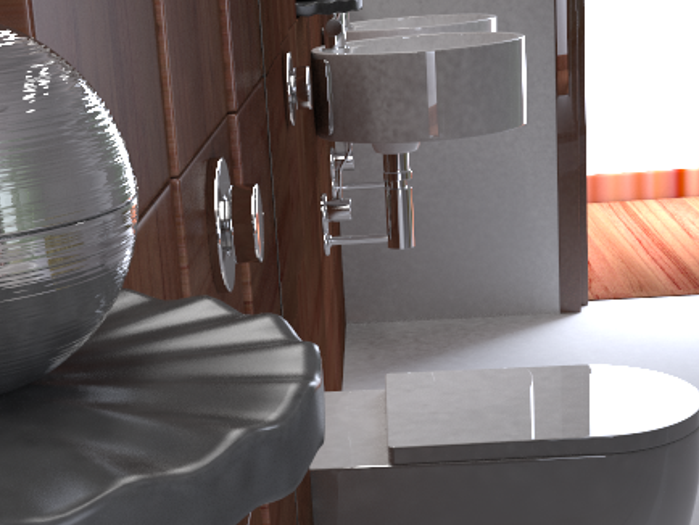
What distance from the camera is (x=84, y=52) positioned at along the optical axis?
62 centimetres

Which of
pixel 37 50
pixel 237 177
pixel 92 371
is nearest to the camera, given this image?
pixel 37 50

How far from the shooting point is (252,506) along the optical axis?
34 cm

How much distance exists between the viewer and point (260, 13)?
4.81ft

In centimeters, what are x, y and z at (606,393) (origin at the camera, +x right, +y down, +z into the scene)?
(27, 14, 153)

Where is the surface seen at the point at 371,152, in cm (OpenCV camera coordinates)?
(2, -11, 148)

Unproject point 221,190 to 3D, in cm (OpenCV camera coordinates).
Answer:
(-9, -5, 101)

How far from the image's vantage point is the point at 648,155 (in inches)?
58.0

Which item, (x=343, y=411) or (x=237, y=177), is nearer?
(x=237, y=177)

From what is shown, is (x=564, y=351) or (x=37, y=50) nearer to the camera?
(x=37, y=50)

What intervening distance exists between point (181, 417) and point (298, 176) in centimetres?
114

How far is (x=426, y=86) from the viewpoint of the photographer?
1461 millimetres

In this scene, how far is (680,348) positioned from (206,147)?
0.70 metres

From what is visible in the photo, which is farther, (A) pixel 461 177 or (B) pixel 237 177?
(A) pixel 461 177

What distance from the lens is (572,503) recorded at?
1560mm

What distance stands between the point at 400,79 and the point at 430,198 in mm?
126

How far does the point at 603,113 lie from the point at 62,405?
1.16 m

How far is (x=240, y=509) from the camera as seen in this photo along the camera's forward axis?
0.33m

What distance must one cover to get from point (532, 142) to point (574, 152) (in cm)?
4

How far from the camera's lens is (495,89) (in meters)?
1.46

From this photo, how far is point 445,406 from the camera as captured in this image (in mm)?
1537

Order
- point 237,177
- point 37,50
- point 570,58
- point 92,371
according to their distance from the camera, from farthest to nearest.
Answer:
point 570,58 > point 237,177 > point 92,371 > point 37,50

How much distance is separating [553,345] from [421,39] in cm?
35
